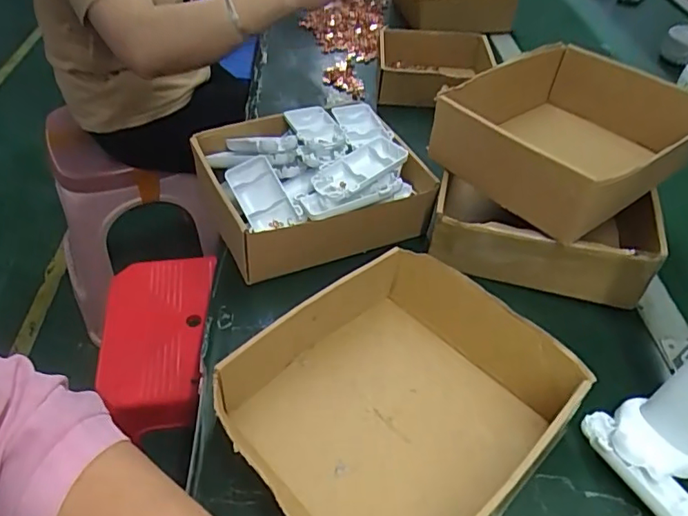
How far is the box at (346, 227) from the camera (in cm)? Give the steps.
Opposite edges: (212, 220), (421, 160)
True size ≈ 23.2 cm
Size in pixels = √((421 - 212)² + (220 - 160)²) = 217 px
Focal length ≈ 530 px
Depth = focal length × true size / size in pixels = 530 × 23.2 / 217 = 56.7 cm
